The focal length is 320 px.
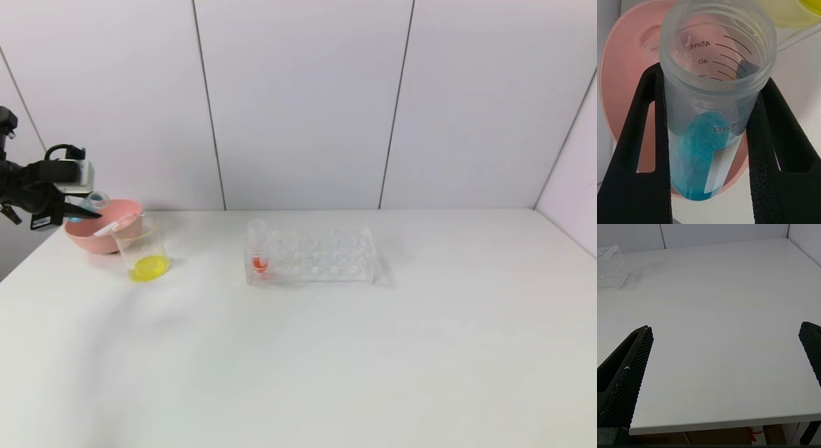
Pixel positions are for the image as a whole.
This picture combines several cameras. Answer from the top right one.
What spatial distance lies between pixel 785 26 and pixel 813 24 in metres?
0.02

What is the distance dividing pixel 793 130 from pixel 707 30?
4.8cm

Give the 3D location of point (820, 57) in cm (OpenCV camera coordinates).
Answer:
(8.3, -4.1, 24.7)

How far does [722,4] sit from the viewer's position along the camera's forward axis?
0.361ft

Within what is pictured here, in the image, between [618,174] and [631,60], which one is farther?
[631,60]

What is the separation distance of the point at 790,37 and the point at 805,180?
0.19 metres

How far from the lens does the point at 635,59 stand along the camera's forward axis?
278mm

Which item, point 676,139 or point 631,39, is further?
point 631,39

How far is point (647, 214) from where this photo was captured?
7.1 centimetres

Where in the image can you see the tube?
(705, 141)

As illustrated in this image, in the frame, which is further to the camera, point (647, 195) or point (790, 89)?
point (790, 89)

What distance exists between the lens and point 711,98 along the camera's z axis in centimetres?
9.8

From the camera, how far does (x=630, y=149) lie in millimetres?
89

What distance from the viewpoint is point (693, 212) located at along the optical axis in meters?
0.37

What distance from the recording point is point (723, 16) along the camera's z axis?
0.11m

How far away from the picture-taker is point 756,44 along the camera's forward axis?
11.1 cm

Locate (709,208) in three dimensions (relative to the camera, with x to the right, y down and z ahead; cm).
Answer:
(-0.1, 10.3, 35.6)

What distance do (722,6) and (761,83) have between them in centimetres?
3.1
